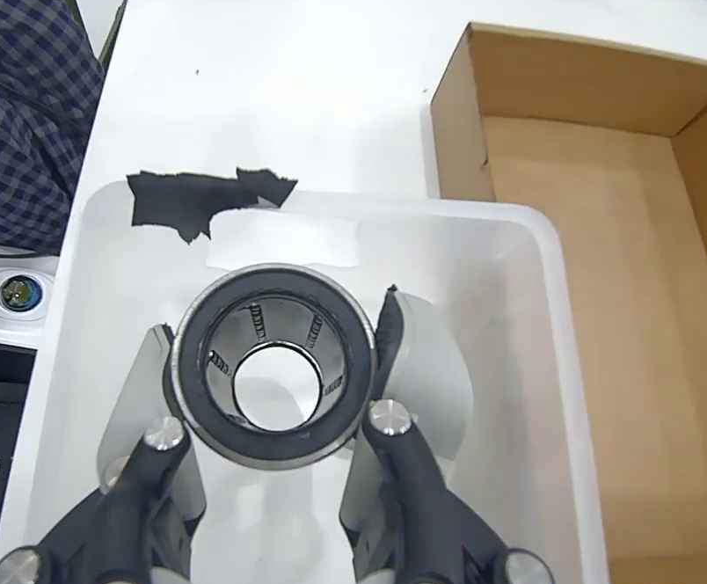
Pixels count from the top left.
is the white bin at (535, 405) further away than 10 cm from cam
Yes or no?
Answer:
yes
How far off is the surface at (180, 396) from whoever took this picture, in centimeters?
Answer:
Roughly 9.4 cm.
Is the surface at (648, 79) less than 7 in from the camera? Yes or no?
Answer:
no
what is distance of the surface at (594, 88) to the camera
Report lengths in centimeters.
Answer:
Looks like 31.9 cm.
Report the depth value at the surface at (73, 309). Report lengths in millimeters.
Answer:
About 155 mm from the camera.
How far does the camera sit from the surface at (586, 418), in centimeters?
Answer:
Maybe 15.9 cm.
